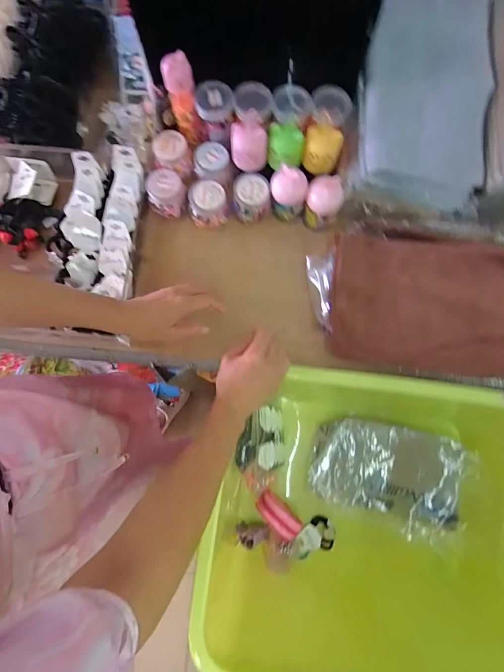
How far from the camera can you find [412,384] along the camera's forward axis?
473 mm

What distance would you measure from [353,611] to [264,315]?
23.16 inches

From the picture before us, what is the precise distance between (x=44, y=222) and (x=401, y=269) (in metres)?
0.578

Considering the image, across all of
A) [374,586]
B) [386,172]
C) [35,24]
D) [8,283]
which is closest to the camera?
[8,283]

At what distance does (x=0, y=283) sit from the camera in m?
0.309

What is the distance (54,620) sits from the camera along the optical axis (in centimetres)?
19.5

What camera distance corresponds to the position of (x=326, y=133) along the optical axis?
0.465 meters

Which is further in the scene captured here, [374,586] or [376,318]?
[374,586]

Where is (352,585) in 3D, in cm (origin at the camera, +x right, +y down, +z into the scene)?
(20.3, 50.5, 67.9)

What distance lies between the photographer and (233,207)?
1.713 feet

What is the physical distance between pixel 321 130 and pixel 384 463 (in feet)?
1.994

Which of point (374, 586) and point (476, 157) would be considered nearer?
point (476, 157)

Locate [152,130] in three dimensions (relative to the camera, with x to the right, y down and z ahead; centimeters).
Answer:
(-16.0, -32.9, 53.9)

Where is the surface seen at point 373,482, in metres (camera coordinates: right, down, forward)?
(0.240, 0.291, 0.665)

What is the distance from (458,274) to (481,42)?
0.330 meters

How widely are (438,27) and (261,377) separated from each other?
0.561 metres

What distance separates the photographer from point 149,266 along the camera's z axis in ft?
1.788

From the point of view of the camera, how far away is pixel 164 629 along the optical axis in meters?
1.000

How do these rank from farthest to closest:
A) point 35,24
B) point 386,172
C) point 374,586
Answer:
point 374,586 > point 35,24 > point 386,172

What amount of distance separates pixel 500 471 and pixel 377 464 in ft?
0.772

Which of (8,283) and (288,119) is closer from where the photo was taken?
(8,283)

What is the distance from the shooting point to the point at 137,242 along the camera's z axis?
0.544 m

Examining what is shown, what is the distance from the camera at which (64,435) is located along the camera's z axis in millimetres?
451
